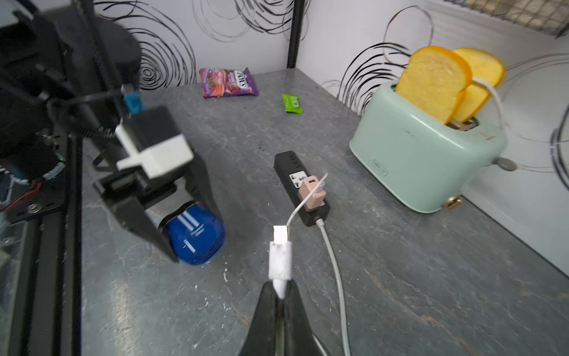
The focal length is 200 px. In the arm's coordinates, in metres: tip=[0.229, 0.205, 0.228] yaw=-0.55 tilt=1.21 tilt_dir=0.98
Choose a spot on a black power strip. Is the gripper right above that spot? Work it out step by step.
Black power strip: pixel (289, 167)
Where the gripper would land: (280, 290)
Gap right in the image ≈ 0.036 m
Gap up in the image ≈ 0.266 m
Image right, in the arm's axes = (cos(yaw), sin(yaw)) = (cos(-0.55), sin(-0.55)) = (0.853, -0.523)
Image up, in the arm's axes = (-sin(yaw), cos(yaw)) = (0.523, 0.853)
Move = gap right * image right + gap up * image up = 0.036 * (0.853, -0.523) + 0.266 * (0.523, 0.853) = (0.170, 0.208) m
New position = tip + move = (0.229, 0.205) + (0.170, 0.208) = (0.399, 0.413) m
Length of the move = sqrt(0.170^2 + 0.208^2) = 0.269 m
Lined up (within 0.02 m)? 0.269 >= 0.02, so no
